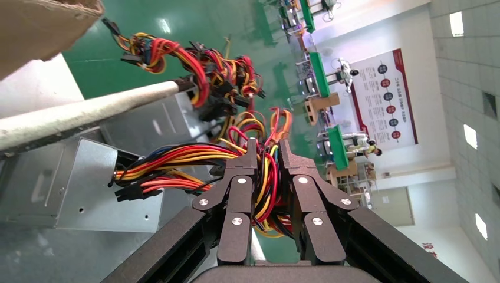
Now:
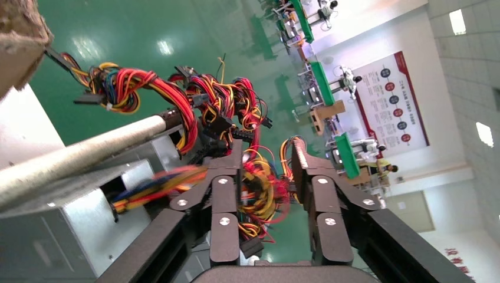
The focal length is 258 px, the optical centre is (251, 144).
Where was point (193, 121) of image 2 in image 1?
[205, 83]
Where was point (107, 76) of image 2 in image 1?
[145, 43]
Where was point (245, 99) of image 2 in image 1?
[245, 73]
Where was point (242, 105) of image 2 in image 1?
[242, 77]
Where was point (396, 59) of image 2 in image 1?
[394, 56]
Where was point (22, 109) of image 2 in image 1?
[54, 70]
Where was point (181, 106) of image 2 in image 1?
[197, 70]
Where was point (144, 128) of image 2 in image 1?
[162, 89]
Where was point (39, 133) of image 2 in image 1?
[66, 91]
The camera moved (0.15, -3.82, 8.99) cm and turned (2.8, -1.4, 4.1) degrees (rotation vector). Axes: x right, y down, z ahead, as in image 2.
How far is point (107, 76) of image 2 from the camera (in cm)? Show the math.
Same point in image 1: (145, 43)
Lens distortion: small
Corrected for the turn = (145, 43) rotated by (-2.8, 1.4, -4.1) degrees = (148, 66)
Parallax in x = 148 - 107 = 41 px
Pixels from centre = 148 - 251 = -103 px
Depth = (focal length · move right - pixels from centre · move ahead) / parallax = (258 · 0.15 - (-103) · 8.99) / 41 = (38.7 - (-925.97)) / 41 = 964.67 / 41 = 23.5 cm
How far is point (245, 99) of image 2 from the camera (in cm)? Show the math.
Same point in image 1: (245, 73)
Lens distortion: small
Corrected for the turn = (245, 73) rotated by (-2.8, 1.4, -4.1) degrees = (247, 87)
Parallax in y = 87 - 99 = -12 px
Pixels from centre = 87 - 144 = -57 px
Depth = (focal length · move down - pixels from centre · move ahead) / parallax = (258 · (-3.82) - (-57) · 8.99) / (-12) = (-985.56 - (-512.43)) / (-12) = -473.13 / (-12) = 39.4 cm
